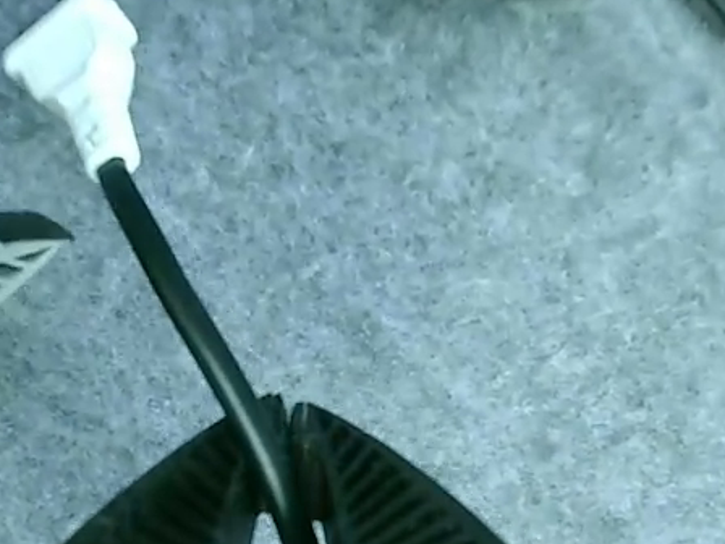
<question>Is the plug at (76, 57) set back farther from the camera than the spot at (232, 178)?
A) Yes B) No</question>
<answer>B</answer>
